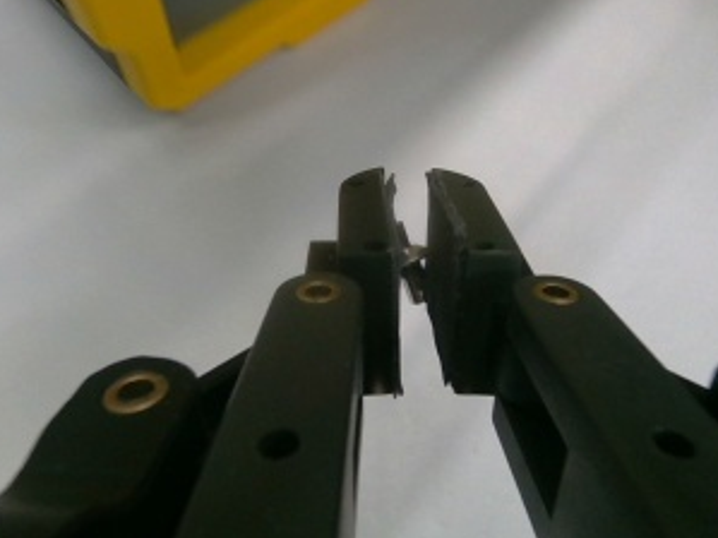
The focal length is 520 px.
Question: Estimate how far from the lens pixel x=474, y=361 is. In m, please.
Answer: In this image, the depth of pixel x=474, y=361 is roughly 0.093 meters.

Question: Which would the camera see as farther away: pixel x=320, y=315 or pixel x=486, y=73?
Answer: Of pixel x=320, y=315 and pixel x=486, y=73, the one sitting further away is pixel x=486, y=73.

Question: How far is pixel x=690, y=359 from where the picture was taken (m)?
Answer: The depth of pixel x=690, y=359 is 0.233 meters.

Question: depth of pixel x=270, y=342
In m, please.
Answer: The camera's distance to pixel x=270, y=342 comes out to 0.070 meters.

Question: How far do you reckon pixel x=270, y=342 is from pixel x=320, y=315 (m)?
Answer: Measured point to point, pixel x=270, y=342 and pixel x=320, y=315 are 0.009 meters apart.

